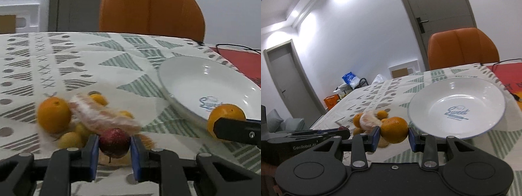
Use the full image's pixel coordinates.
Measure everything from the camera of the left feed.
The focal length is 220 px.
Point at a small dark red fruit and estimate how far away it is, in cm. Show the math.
Location: (114, 142)
Opposite edges: (114, 128), (114, 158)
Size in pixels = 158 - 128 = 30 px
Real size: about 2.0 cm
Depth = focal length * real size / size in pixels = 220 * 2.0 / 30 = 14.7 cm
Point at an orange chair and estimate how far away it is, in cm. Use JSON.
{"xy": [149, 8], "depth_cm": 83.7}
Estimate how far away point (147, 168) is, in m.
0.097
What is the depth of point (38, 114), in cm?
23.6
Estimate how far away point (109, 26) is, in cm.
70.8
